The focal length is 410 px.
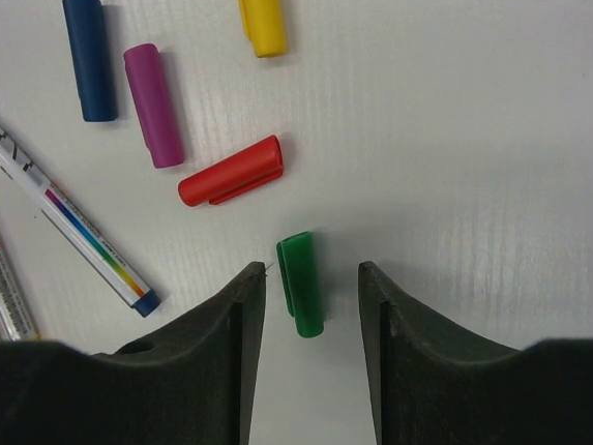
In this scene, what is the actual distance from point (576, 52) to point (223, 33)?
0.114 m

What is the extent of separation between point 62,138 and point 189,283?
0.076 m

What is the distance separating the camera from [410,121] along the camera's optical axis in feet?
0.448

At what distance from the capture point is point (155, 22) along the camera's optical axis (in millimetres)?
144

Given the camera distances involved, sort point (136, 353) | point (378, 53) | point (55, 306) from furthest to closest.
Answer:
1. point (55, 306)
2. point (378, 53)
3. point (136, 353)

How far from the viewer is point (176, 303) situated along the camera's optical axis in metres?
0.175

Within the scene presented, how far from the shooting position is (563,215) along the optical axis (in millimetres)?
135

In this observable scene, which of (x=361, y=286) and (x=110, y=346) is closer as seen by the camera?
(x=361, y=286)

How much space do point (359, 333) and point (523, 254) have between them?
6.8 cm

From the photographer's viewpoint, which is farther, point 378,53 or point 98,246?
point 98,246

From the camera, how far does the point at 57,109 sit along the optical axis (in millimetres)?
160

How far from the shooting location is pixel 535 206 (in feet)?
0.445

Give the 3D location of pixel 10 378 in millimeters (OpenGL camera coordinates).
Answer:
(-24, -13, -34)

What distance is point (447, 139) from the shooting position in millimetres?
136

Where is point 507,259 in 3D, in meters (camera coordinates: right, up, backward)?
(0.076, -0.013, -0.142)

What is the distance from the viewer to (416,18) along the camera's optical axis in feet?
0.418

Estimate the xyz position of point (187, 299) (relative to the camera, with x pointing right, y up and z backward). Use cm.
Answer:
(-4.6, -3.3, -17.3)

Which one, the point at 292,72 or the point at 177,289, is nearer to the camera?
the point at 292,72

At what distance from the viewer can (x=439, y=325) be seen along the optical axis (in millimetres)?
85

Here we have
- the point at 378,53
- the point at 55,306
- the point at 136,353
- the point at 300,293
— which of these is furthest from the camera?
the point at 55,306

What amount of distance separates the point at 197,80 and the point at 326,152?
0.053 metres

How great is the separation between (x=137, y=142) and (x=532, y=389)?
0.507 feet

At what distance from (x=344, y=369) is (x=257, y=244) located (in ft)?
0.210
